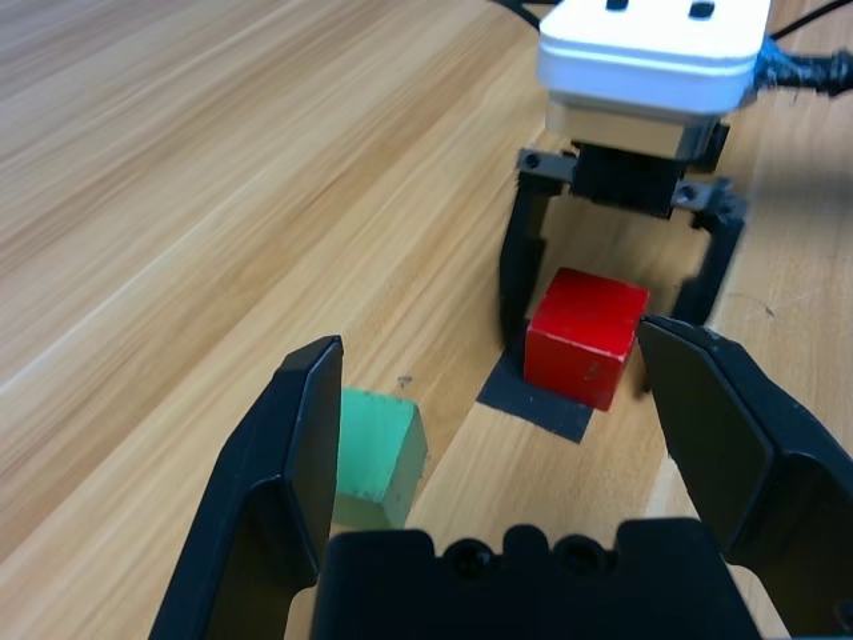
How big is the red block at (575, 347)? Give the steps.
Actual size ≈ 5.5 cm
Edges: (559, 393), (602, 278)
Apparent size = √((602 - 559)² + (393 - 278)²) = 123 px
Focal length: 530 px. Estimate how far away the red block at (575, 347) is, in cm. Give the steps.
Depth = focal length · actual size / apparent size = 530 · 5.5 / 123 = 23.7 cm
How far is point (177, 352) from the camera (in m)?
0.28
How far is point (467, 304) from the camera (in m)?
0.28
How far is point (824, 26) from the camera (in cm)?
42.4
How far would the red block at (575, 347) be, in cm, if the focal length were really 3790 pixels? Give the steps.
Depth = focal length · actual size / apparent size = 3790 · 5.5 / 123 = 169.5 cm
